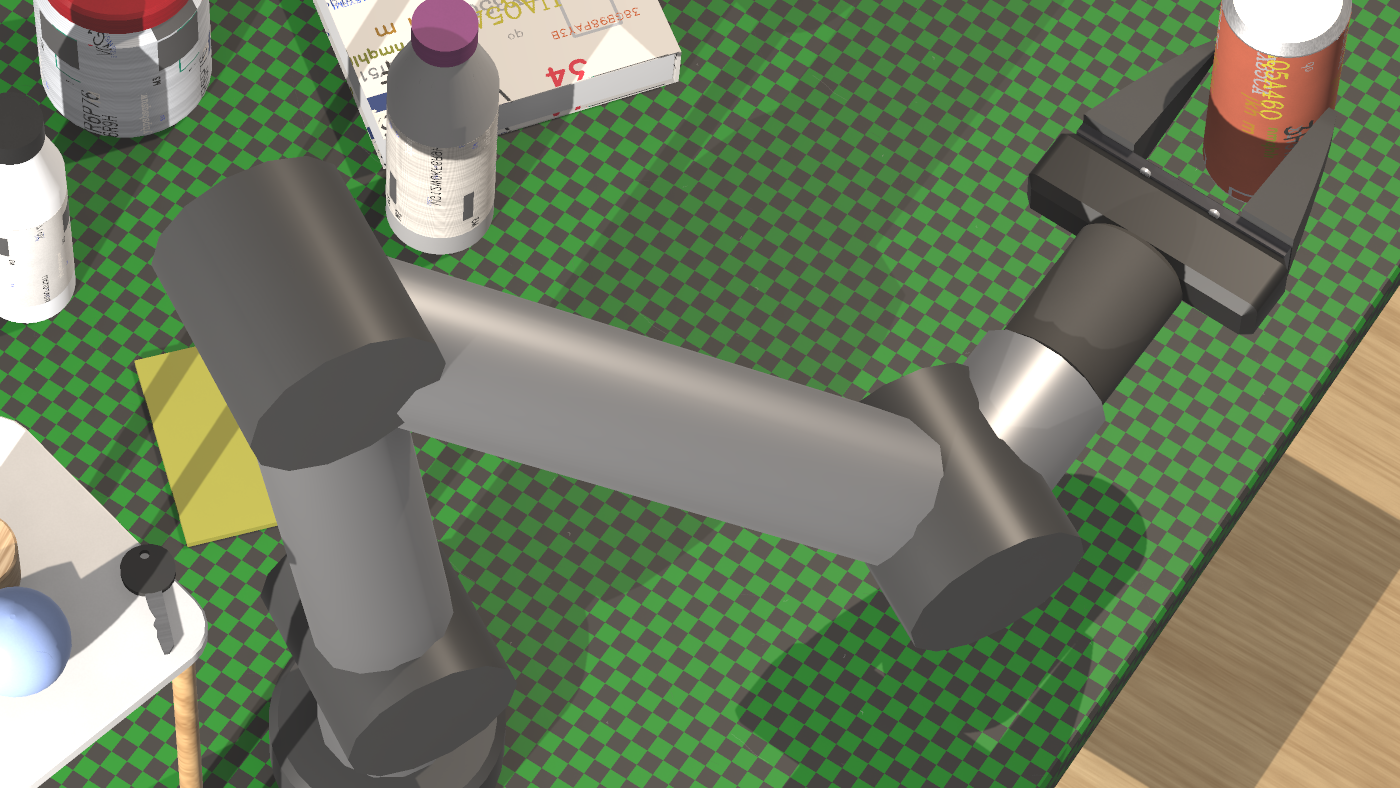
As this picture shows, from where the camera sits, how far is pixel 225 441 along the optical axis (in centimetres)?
229.6

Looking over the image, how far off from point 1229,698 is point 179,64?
3.076 ft

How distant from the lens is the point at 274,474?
192.8cm

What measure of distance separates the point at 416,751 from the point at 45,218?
312 mm

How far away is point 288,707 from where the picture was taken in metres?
2.197

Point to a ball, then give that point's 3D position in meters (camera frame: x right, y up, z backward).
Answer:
[31,641], at (-0.255, -0.095, -1.913)

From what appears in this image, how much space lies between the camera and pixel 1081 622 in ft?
7.482

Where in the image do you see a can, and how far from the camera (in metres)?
[1269,84], 2.058 metres

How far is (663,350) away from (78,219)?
515 millimetres

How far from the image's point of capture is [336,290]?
181.8 centimetres

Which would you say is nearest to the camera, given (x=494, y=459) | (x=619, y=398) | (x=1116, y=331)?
(x=619, y=398)

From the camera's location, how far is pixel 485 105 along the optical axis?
7.425 feet

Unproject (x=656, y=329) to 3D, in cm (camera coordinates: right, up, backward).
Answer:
(-2.0, 3.0, -234.3)

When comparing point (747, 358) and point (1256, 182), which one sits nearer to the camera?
point (1256, 182)

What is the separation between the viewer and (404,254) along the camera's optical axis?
2.354 m

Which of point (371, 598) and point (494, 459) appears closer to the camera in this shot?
point (371, 598)

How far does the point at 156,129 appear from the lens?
2.370m

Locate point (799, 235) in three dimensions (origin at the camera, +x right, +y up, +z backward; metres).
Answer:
(0.047, 0.075, -2.372)
